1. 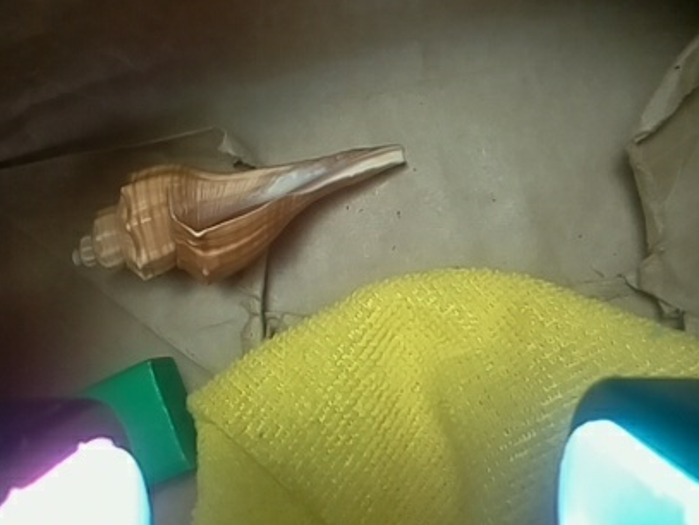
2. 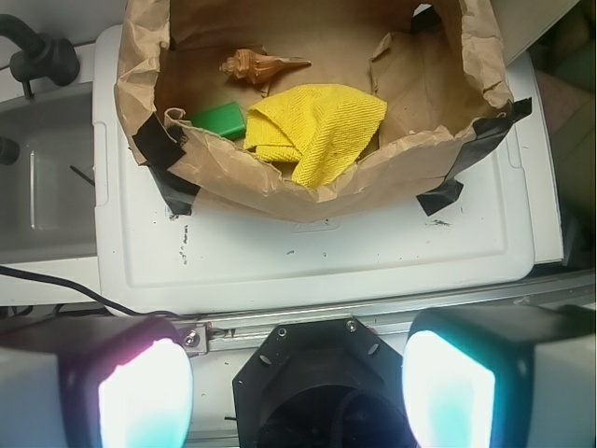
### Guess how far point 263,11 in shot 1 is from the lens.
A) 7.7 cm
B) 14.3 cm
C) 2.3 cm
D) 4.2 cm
B)

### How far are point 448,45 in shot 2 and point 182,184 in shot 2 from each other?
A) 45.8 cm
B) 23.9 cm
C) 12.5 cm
B)

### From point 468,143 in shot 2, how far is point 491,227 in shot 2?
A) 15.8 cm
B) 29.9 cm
A)

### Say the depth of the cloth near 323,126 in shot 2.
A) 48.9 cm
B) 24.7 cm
B)

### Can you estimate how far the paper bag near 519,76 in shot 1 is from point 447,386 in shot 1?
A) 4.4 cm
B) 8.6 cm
B)

